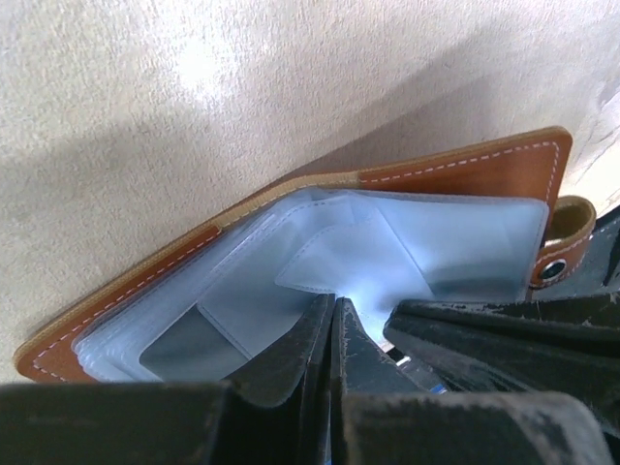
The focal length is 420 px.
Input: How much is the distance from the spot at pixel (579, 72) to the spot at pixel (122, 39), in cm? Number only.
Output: 16.8
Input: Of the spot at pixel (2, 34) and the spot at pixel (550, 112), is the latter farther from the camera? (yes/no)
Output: Yes.
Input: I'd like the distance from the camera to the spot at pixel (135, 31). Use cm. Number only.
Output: 8.5
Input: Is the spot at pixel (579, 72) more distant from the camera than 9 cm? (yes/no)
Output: Yes.
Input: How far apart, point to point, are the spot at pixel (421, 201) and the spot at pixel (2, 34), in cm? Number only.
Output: 9.8
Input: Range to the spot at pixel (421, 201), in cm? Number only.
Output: 11.9
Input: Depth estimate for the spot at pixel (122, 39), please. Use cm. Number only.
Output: 8.4
